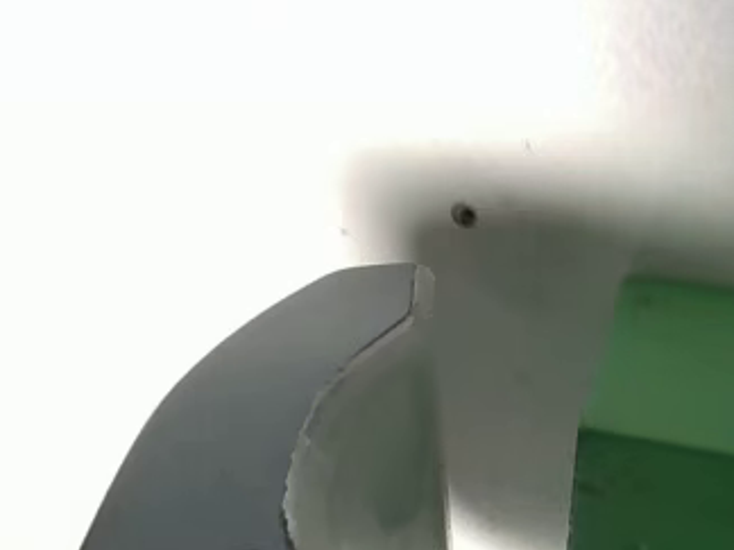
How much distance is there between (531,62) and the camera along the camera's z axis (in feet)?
0.433

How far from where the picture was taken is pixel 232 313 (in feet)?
0.597

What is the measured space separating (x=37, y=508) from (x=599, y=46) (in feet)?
0.664

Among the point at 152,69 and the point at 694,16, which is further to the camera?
the point at 152,69

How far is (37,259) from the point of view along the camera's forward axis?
0.640 ft

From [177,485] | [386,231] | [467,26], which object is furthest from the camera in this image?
[386,231]

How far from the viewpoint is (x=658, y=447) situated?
107mm

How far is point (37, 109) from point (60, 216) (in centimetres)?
2.3

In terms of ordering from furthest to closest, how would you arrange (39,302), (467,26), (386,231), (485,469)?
(39,302)
(485,469)
(386,231)
(467,26)

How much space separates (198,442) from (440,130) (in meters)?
0.074

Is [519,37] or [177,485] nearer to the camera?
[177,485]

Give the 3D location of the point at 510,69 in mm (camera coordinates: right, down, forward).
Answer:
(22, -30, 134)

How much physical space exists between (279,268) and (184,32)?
1.77 inches

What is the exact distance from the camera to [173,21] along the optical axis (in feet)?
0.500

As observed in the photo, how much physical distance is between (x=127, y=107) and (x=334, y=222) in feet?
0.140

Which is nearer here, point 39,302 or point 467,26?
point 467,26

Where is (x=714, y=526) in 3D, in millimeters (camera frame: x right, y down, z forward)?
(45, 32, 109)

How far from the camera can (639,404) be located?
0.113m

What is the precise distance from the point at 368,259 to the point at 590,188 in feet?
0.142

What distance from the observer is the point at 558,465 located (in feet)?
0.559

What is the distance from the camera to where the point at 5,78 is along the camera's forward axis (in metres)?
0.172

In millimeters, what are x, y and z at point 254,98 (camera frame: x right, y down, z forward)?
(-19, -29, 153)

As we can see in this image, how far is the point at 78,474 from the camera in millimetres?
234
